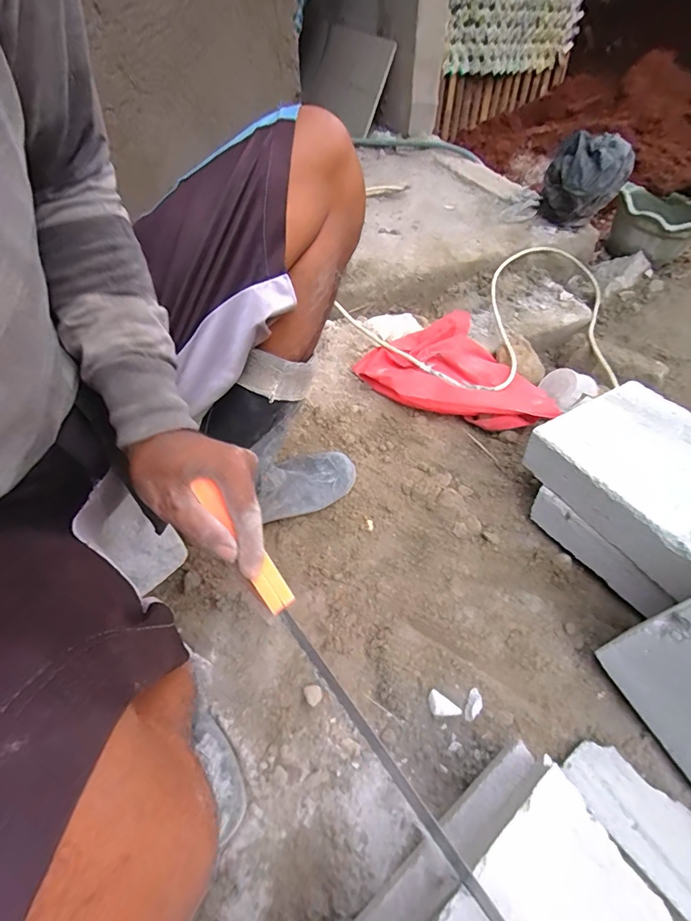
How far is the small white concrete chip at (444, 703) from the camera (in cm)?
49.9
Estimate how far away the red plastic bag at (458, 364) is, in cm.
83.8
